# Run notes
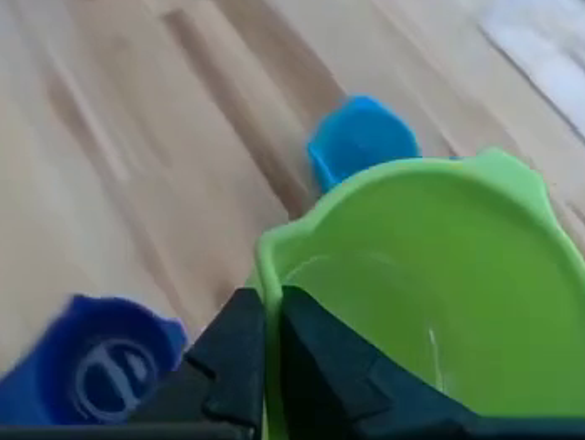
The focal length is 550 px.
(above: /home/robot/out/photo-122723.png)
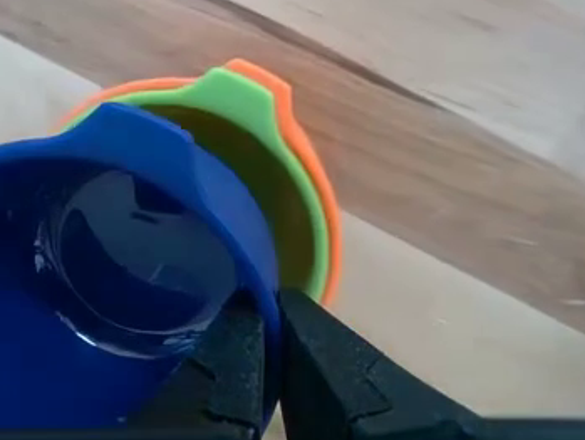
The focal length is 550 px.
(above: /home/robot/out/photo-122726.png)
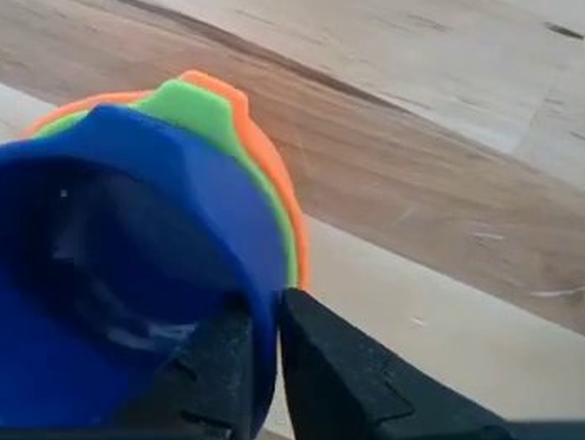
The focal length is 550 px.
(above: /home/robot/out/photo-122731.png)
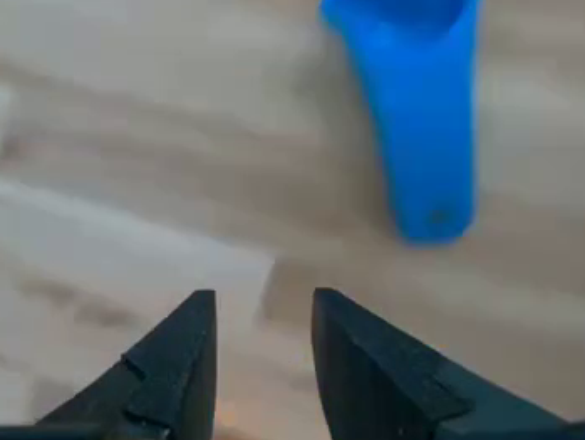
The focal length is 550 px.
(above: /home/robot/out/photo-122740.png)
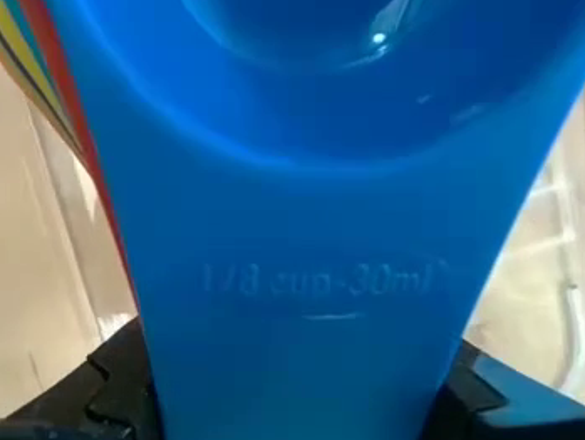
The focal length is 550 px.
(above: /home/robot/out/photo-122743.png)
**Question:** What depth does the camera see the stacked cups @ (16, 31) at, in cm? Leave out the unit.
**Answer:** 5.4

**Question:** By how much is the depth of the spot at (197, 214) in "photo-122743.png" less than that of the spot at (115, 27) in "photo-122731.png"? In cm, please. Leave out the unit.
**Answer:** 11.2

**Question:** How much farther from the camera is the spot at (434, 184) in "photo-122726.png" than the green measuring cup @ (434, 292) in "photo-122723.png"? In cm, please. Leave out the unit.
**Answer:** 4.0

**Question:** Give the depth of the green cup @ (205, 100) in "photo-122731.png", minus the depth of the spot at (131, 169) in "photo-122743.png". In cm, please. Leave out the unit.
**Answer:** 7.3

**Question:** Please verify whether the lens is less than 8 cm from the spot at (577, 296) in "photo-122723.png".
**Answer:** no

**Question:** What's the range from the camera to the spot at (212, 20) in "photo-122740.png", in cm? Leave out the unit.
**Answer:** 24.4

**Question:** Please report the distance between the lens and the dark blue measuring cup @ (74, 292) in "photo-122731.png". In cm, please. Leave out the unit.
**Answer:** 13.7

